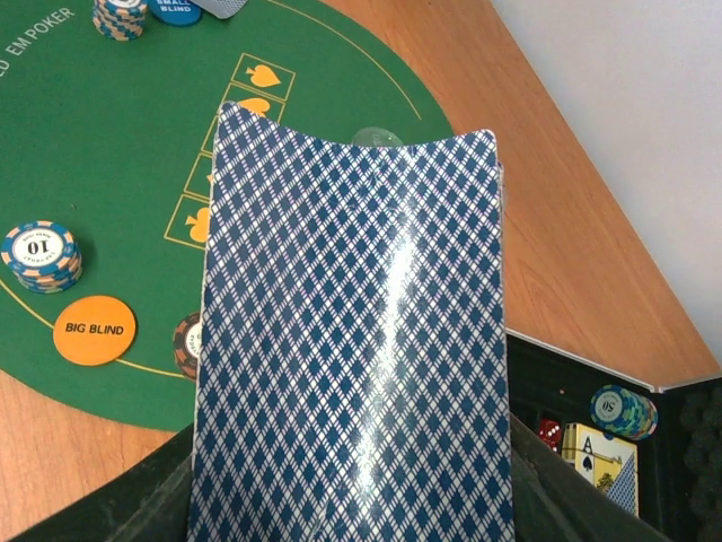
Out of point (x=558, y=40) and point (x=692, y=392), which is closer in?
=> point (x=692, y=392)
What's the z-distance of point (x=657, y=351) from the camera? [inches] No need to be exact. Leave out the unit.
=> 19
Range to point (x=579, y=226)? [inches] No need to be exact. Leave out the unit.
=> 20
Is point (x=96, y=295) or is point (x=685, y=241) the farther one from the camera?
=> point (x=685, y=241)
